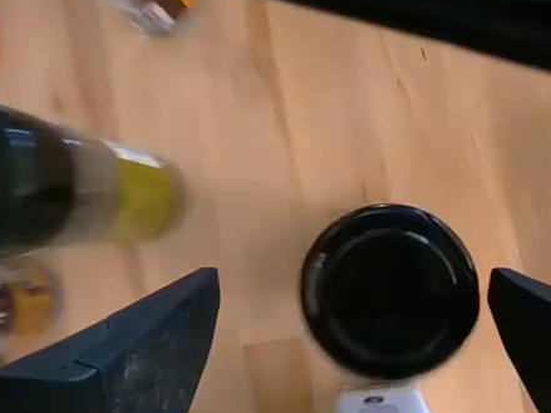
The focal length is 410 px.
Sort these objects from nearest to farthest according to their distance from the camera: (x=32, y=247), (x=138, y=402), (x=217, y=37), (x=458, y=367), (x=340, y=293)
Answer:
(x=138, y=402) → (x=340, y=293) → (x=32, y=247) → (x=458, y=367) → (x=217, y=37)

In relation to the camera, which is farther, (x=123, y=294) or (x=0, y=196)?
(x=123, y=294)

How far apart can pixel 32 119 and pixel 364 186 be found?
0.452 feet

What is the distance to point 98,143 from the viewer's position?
0.507 feet

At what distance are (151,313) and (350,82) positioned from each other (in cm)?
16.1

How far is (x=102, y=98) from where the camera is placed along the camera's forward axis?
0.737 feet

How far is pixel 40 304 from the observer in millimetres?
214

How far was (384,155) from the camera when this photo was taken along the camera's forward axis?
0.198m

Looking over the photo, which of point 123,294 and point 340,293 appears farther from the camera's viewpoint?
point 123,294

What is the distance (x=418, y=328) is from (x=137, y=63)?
0.196 metres

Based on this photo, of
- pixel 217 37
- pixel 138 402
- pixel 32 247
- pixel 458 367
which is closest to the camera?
pixel 138 402

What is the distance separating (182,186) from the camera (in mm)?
215

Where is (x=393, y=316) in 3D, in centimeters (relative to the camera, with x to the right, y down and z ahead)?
(2.9, 2.7, 9.7)

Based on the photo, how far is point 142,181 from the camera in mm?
175

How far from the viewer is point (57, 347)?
6.7 centimetres

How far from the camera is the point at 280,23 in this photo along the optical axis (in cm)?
21.0

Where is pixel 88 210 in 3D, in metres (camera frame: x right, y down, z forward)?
(-0.061, 0.001, 0.140)

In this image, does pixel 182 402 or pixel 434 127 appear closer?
pixel 182 402

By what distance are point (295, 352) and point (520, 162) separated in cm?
14.6

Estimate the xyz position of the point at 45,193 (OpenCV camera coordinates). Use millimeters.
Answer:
(-64, -3, 121)

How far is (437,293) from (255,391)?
0.141m

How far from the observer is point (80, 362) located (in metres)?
0.062

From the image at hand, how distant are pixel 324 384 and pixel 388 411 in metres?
0.045
